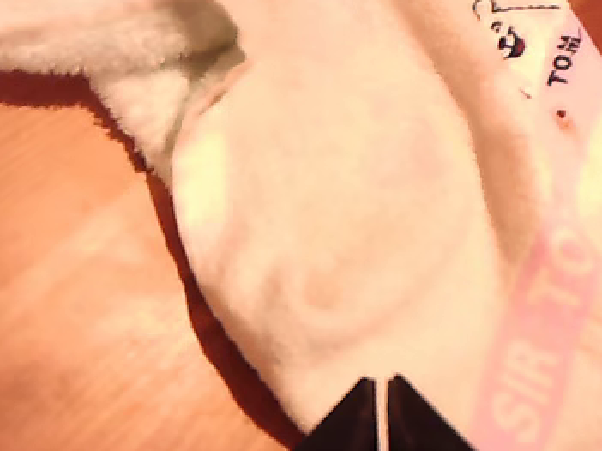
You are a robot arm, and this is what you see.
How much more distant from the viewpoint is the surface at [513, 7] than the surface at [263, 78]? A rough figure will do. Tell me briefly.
Depth difference is 0.04 m.

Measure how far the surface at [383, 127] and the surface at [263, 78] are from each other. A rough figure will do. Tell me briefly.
Around 0.04 m.

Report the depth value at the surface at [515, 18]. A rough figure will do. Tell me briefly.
It's 0.26 m away.

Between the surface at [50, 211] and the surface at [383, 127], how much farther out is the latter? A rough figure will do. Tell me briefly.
The surface at [383, 127] is 0.05 m farther back.

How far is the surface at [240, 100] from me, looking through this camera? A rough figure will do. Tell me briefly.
Its depth is about 0.21 m.

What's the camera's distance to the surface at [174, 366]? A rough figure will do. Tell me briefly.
It's about 0.19 m away.

